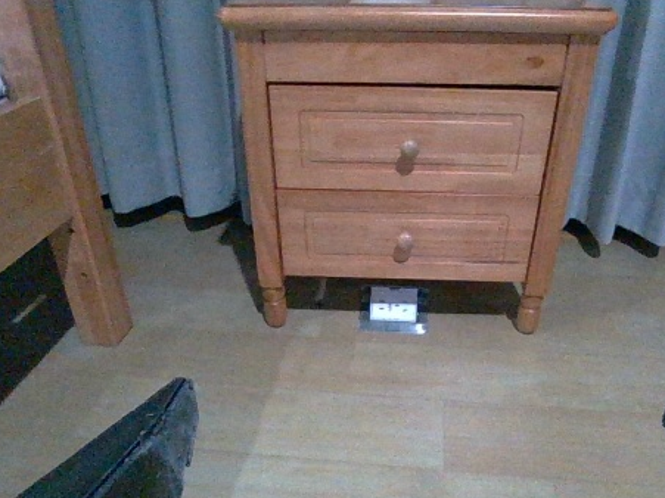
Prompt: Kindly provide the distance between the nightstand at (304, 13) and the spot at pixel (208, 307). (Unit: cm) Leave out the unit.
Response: 53.8

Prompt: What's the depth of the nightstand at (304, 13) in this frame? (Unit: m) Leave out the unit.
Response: 0.713

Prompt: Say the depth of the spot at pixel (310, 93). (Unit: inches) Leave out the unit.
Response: 30.5

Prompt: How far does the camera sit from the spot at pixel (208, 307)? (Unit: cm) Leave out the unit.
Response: 104.7

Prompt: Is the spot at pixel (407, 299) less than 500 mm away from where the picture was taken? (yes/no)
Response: No

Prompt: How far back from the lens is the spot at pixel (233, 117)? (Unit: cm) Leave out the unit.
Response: 116.4

